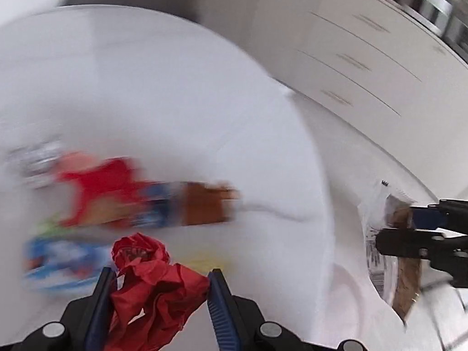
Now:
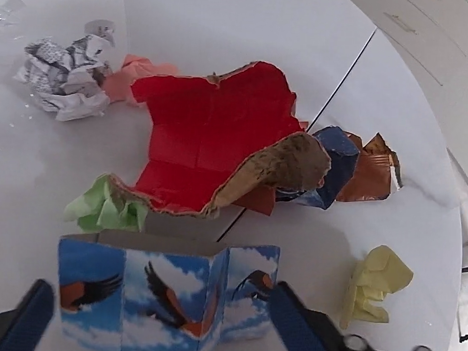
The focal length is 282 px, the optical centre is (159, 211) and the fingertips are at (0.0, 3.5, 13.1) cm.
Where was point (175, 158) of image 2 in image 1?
[84, 206]
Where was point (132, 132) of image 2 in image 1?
[70, 193]
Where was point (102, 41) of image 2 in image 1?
[57, 143]
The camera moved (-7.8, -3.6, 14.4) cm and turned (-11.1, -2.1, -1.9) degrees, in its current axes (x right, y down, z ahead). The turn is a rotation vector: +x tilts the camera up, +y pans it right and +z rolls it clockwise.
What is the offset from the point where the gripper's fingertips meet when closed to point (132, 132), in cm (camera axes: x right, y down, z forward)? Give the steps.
In image 1: (70, 193)
Lens distortion: too large to triangulate
Depth ≈ 17.8 cm
Right of the camera = (x - centre x) × depth / focal length = (132 - 159) × 17.8 / 282 = -1.7 cm
Down from the camera = (y - centre y) × depth / focal length = (132 - 211) × 17.8 / 282 = -5.0 cm
From the fingertips = (right, down, depth) - fingertips = (-1.7, -5.0, 17.8) - (0.0, 3.5, 13.1) = (-1.7, -8.5, 4.7) cm
Between the fingers? no
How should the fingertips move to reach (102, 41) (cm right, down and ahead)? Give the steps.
In image 1: (57, 143)
Lens distortion: too large to triangulate
Depth ≈ 15.5 cm
Right of the camera ≈ -3.7 cm
Down from the camera ≈ -11.0 cm
From the fingertips = (right, down, depth) - fingertips = (-3.7, -11.0, 15.5) - (0.0, 3.5, 13.1) = (-3.7, -14.5, 2.4) cm
Between the fingers? no
